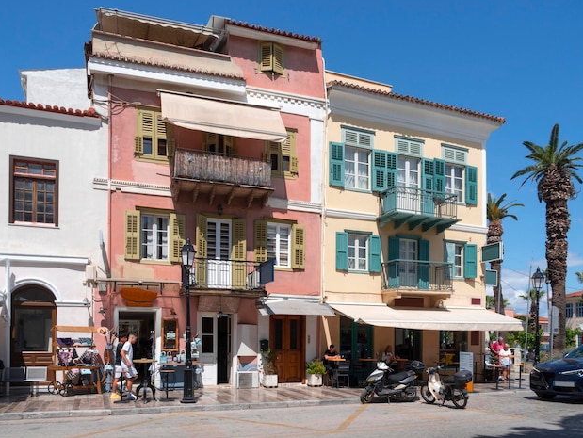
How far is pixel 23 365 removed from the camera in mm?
18992

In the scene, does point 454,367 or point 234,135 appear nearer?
point 234,135

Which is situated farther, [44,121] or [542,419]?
[44,121]

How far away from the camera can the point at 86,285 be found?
1969cm

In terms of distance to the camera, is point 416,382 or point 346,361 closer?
point 416,382

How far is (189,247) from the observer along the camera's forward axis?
58.3 feet

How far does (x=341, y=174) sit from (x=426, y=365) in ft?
25.0

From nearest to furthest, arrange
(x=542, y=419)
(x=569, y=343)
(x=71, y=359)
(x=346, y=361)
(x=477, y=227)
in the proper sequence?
(x=542, y=419)
(x=71, y=359)
(x=346, y=361)
(x=477, y=227)
(x=569, y=343)

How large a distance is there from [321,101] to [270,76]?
1.97m

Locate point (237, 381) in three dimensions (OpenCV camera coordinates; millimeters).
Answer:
(-1635, 4962, 21317)

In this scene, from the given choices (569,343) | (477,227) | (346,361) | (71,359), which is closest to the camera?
(71,359)

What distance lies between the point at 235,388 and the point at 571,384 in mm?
9457

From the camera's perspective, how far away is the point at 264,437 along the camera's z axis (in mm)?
12714

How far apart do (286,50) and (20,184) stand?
388 inches

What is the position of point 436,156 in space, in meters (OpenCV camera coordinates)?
(5.47, -2.34, 26.39)

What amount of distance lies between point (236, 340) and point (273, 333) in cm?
141

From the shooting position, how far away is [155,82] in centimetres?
2127

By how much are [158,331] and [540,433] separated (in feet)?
37.3

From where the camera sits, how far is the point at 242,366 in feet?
70.8

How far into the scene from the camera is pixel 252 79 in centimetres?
2311

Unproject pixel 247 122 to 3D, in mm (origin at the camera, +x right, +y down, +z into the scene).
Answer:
(-1363, -2958, 21546)

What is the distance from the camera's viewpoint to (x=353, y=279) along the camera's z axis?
24.2 meters

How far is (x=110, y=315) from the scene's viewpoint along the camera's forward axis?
65.7ft
